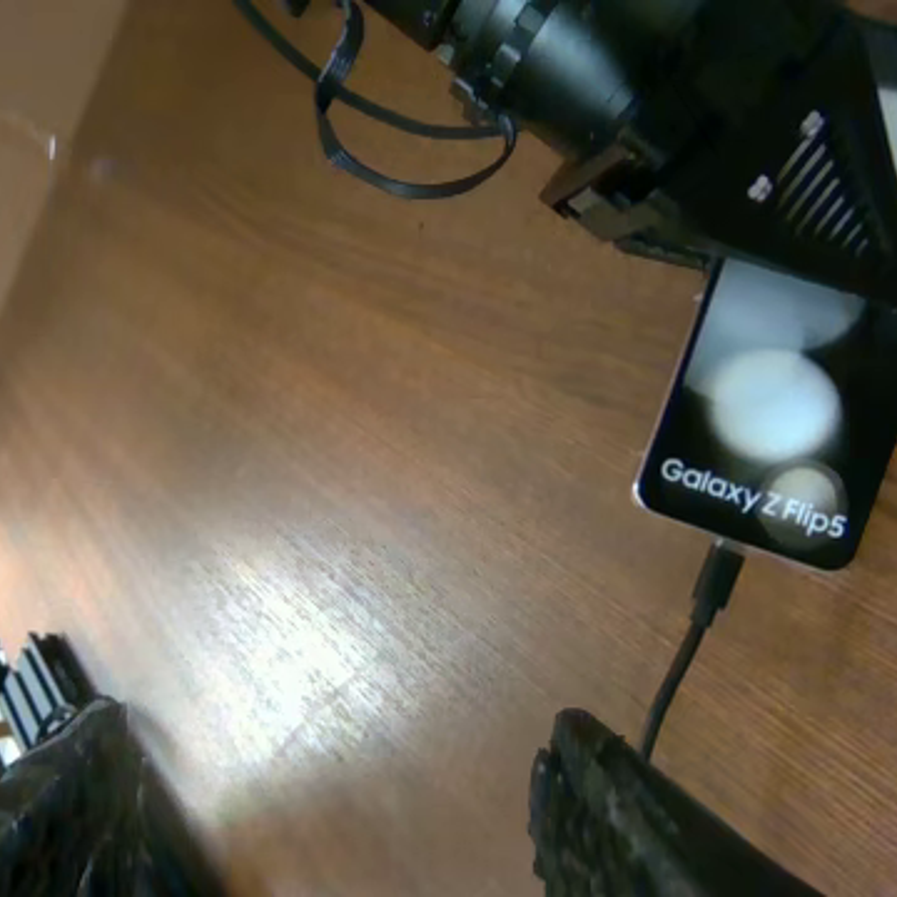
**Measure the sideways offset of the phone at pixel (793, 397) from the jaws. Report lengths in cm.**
It comes to 12.6 centimetres to the right.

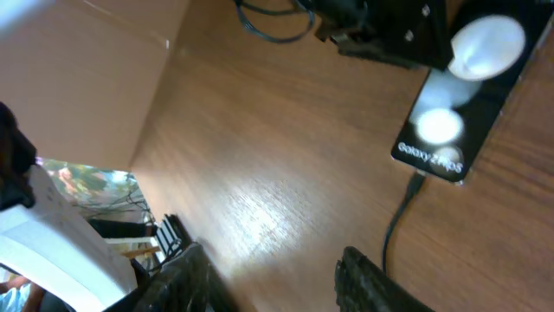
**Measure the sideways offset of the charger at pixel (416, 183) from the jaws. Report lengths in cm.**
It comes to 13.5 centimetres to the right.

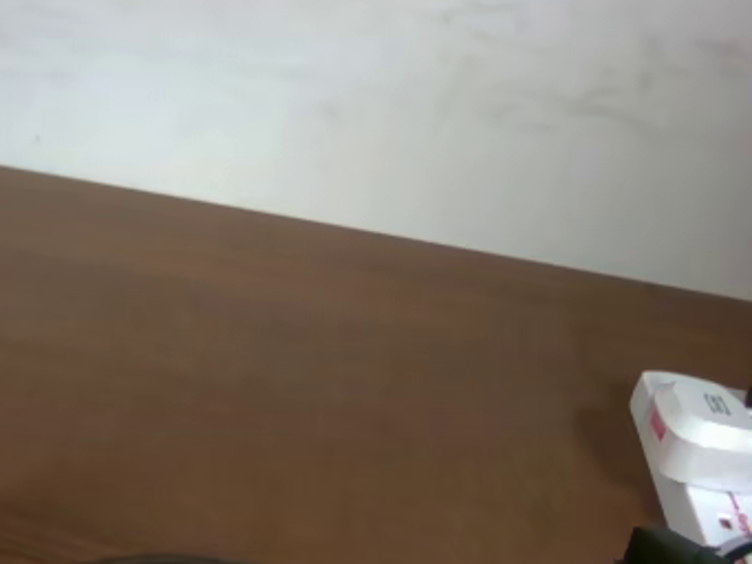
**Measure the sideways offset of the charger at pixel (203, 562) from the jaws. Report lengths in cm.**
It comes to 3.4 centimetres to the left.

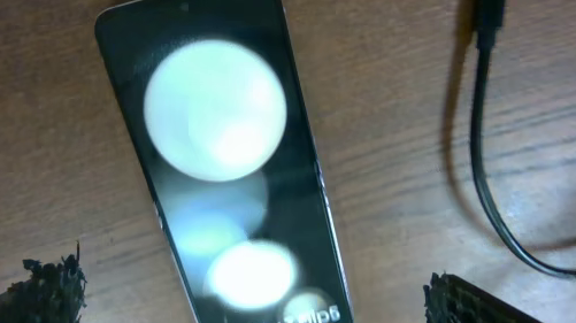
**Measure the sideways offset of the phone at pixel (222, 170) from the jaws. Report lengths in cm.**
It comes to 1.6 centimetres to the left.

